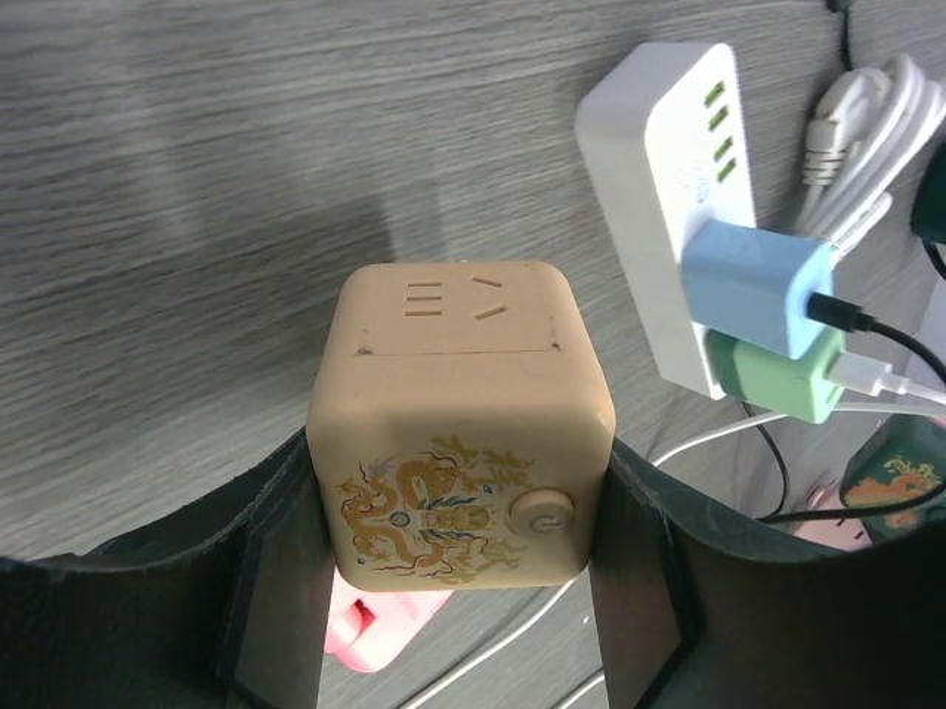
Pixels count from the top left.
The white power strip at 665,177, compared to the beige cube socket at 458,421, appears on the right side in the image.
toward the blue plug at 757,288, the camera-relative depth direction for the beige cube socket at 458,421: farther
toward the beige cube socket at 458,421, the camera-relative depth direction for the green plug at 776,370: closer
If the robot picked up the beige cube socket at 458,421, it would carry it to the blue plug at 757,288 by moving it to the right in the frame.
